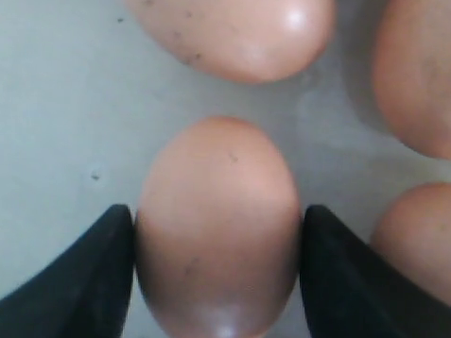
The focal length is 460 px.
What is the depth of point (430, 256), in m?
0.106
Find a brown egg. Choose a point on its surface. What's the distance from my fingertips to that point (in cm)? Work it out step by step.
Where the fingertips would meet: pixel (219, 237), depth ≈ 12.0 cm
Brown egg: pixel (219, 213), depth ≈ 9.9 cm
Ahead = object depth - fingertip depth = 9.9 - 12.0 = -2.1 cm
Right of the fingertips ≈ 0.0 cm
Down from the fingertips ≈ -1.1 cm
Straight-line distance = √(ahead² + right² + down²) = √((-2.1)² + 0.0² + (-1.1)²) = 2.4 cm
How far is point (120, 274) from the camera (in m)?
0.101
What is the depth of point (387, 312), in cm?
7.3
